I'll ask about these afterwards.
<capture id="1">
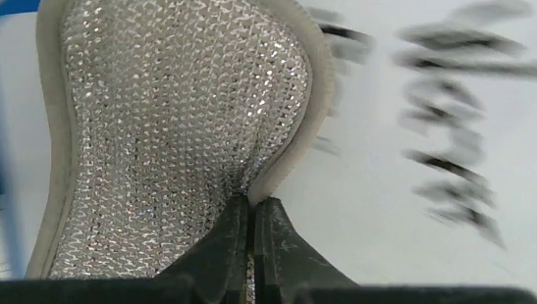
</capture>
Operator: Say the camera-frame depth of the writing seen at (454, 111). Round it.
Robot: That's 14 cm.
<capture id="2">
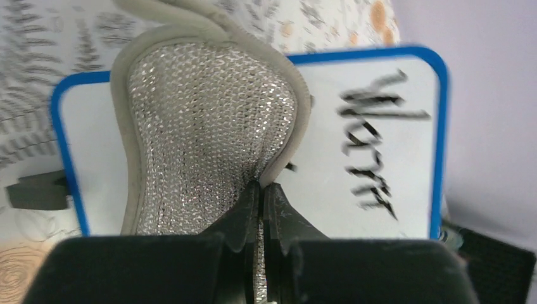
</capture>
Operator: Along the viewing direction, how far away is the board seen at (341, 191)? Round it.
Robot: 15 cm or so.
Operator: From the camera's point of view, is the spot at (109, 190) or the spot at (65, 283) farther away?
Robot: The spot at (109, 190), by depth.
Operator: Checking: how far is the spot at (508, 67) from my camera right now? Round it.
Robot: Roughly 38 cm.
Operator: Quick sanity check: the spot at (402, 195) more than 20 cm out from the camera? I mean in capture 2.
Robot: No.
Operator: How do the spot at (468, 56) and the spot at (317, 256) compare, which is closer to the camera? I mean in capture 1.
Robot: The closer one is the spot at (317, 256).
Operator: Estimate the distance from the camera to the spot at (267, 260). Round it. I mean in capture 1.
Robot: It's roughly 9 cm from the lens.
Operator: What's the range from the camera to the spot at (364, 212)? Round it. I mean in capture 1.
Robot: I'd say 15 cm.
